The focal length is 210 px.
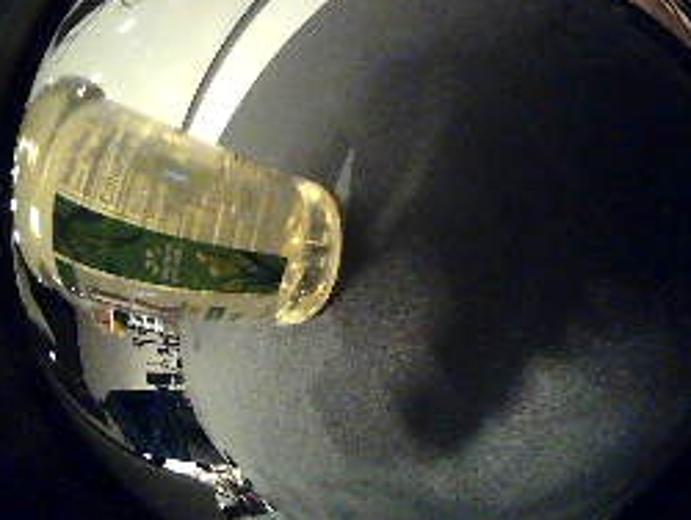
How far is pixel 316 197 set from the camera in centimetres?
8.7

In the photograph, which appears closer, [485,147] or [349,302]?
[485,147]

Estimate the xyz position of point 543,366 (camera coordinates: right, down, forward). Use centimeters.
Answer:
(5.0, 3.3, 4.0)

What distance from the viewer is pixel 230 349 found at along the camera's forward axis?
0.184 m

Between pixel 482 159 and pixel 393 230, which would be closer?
pixel 482 159

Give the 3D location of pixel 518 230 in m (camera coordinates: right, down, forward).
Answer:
(0.047, -0.005, 0.046)

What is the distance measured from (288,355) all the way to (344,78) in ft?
0.616

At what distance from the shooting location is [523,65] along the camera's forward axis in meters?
0.037

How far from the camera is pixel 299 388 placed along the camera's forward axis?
0.360 ft

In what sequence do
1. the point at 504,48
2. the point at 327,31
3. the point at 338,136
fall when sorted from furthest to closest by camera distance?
1. the point at 327,31
2. the point at 338,136
3. the point at 504,48

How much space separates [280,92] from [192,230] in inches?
11.04

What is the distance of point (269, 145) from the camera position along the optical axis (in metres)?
0.193

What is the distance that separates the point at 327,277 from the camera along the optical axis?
8.8 centimetres

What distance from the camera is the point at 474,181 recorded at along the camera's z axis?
0.055m

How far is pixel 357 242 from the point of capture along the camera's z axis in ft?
0.291

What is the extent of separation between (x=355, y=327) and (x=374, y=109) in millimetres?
107

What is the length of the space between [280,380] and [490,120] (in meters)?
0.166

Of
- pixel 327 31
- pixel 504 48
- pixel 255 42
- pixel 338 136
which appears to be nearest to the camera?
pixel 504 48

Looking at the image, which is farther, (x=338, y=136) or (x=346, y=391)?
(x=338, y=136)

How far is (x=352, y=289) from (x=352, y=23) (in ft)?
0.883

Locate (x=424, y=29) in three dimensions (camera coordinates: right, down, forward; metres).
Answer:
(0.043, -0.138, 0.071)

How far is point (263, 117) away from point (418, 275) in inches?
11.77

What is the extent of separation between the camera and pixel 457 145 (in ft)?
0.195
